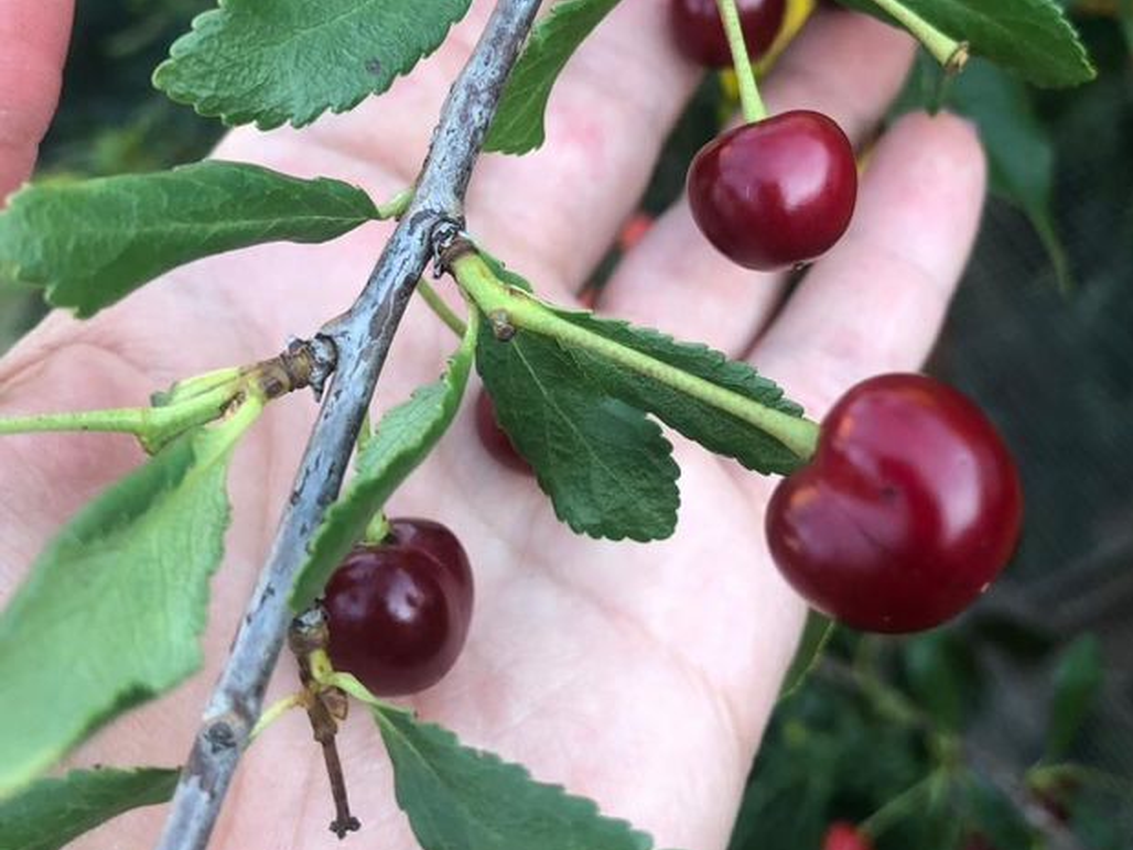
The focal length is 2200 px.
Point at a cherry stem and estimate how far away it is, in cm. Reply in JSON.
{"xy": [625, 356], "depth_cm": 17.8}
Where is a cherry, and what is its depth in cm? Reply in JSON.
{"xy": [897, 508], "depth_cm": 17.1}
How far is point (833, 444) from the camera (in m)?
0.175
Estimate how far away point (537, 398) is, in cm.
19.4
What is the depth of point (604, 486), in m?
0.199
